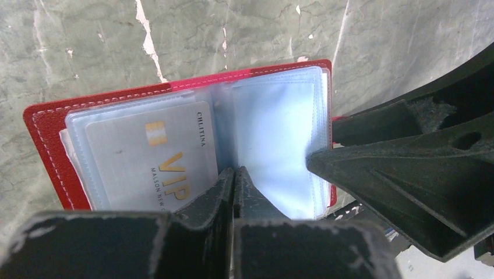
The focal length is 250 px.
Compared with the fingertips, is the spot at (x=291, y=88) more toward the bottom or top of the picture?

top

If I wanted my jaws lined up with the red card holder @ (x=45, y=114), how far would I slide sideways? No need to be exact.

8 cm left

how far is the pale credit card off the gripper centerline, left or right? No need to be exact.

4 cm left

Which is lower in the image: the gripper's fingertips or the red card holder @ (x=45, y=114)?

the gripper's fingertips

